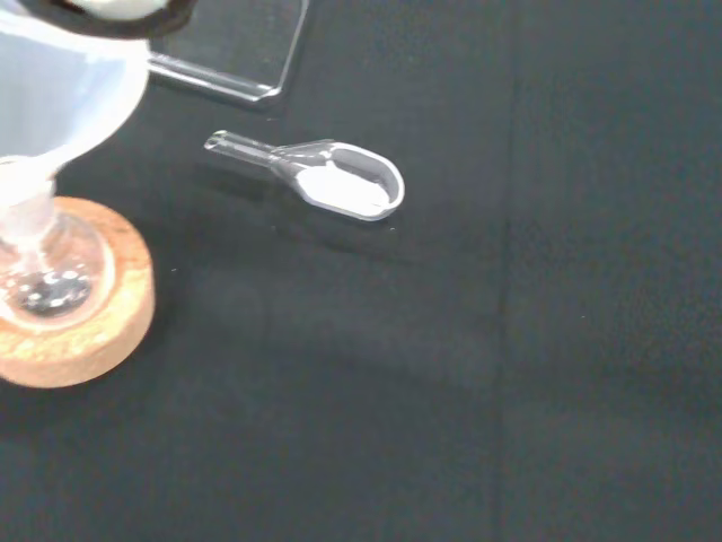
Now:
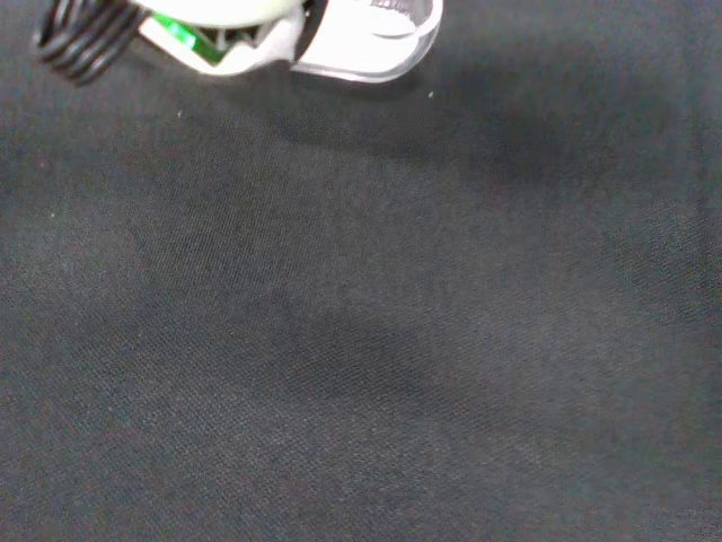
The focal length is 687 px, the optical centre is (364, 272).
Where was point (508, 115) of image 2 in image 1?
[425, 242]
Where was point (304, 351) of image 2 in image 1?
[337, 343]
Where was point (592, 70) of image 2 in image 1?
[462, 224]
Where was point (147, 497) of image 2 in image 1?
[276, 399]
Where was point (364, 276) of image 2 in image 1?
[362, 312]
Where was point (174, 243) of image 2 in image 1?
[276, 290]
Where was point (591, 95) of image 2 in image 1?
[461, 236]
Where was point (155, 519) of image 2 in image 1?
[280, 408]
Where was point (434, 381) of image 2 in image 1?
[392, 360]
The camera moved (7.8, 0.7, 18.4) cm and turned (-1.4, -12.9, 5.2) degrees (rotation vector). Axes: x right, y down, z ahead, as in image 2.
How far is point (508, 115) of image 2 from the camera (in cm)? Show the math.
Same point in image 1: (425, 242)
Lens distortion: small
With the camera's turn undone = (425, 242) rotated by (1.4, 12.9, -5.2) degrees = (583, 210)
Shift in y = 210 - 115 = 95 px
Pixels from centre = 210 - 272 = -62 px
Depth = (focal length * move down - pixels from centre * move ahead) / shift = (687 * 0.7 - (-62) * 18.4) / 95 = (480.9 - (-1140.8)) / 95 = 1621.7 / 95 = 17.1 cm
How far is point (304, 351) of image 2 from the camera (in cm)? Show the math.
Same point in image 1: (337, 343)
Lens distortion: small
With the camera's turn undone = (337, 343) rotated by (1.4, 12.9, -5.2) degrees = (499, 322)
Shift in x = 499 - 304 = 195 px
Pixels from centre = 499 - 364 = 135 px
Depth = (focal length * move right - pixels from centre * move ahead) / shift = (687 * 7.8 - 135 * 18.4) / 195 = (5358.6 - 2484) / 195 = 2874.6 / 195 = 14.7 cm
